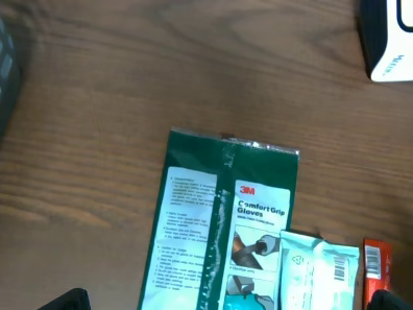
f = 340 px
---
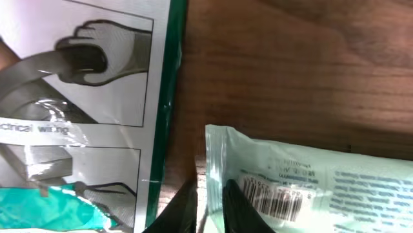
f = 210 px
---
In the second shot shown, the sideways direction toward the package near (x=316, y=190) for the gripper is right.
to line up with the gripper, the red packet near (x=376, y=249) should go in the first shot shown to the left.
